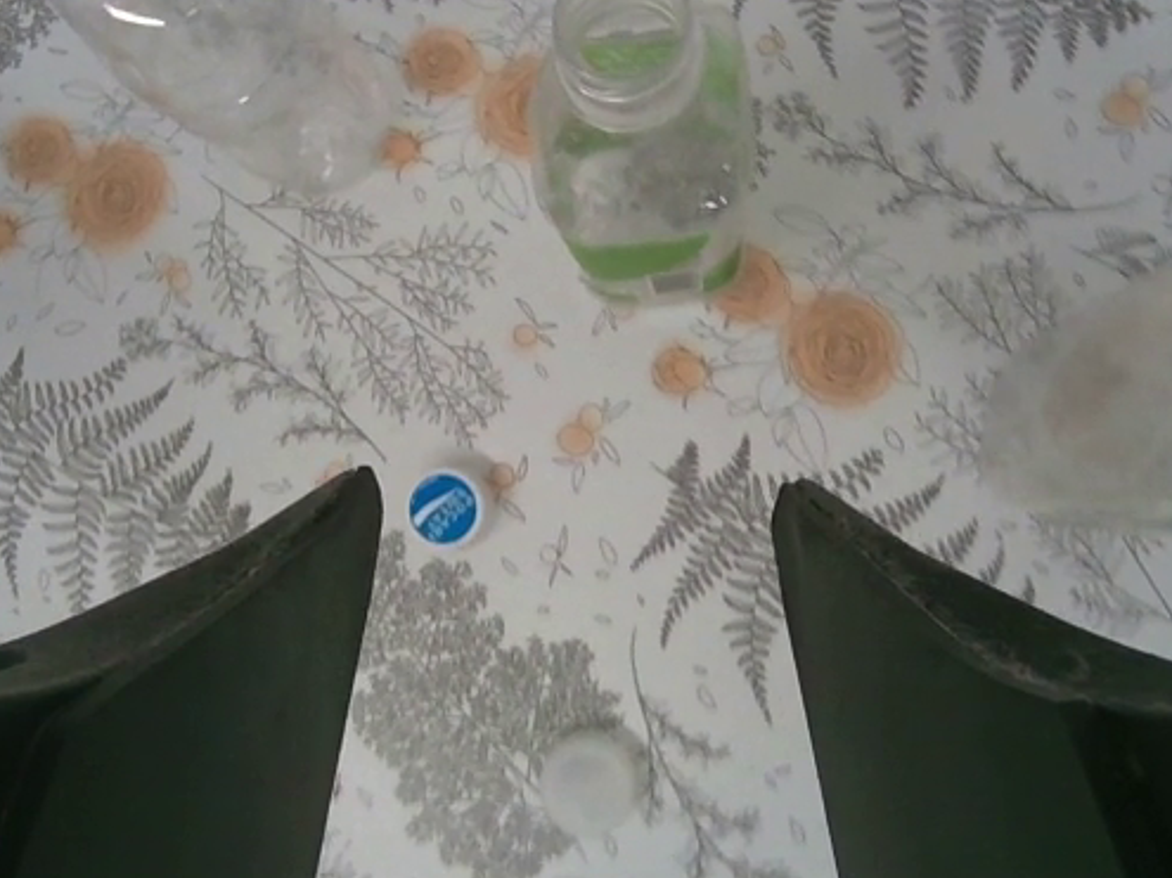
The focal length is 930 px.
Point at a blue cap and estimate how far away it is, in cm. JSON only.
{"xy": [451, 505], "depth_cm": 32.4}
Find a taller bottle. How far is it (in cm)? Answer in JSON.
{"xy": [1161, 408], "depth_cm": 30.9}
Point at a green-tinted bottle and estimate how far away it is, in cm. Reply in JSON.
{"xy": [645, 145], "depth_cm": 20.9}
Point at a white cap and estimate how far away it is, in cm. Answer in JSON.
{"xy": [593, 775], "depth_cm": 31.9}
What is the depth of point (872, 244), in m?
0.330
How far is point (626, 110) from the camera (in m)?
0.198
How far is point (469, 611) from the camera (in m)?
0.333
